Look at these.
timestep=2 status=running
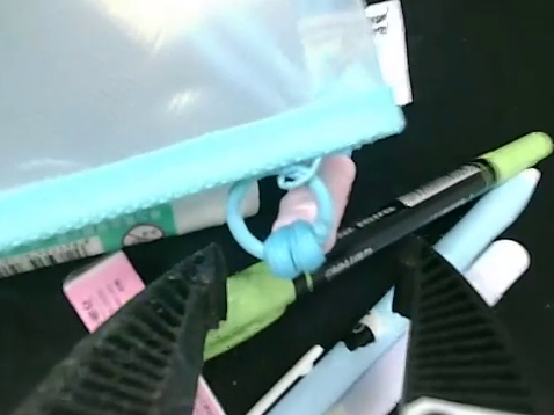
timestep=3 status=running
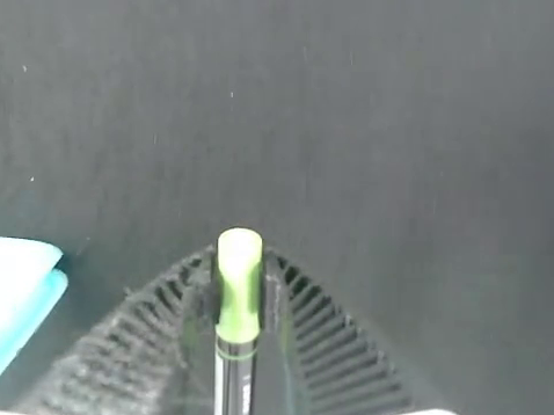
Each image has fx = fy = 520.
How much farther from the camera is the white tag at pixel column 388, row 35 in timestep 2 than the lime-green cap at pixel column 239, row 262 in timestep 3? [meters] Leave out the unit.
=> 0.039
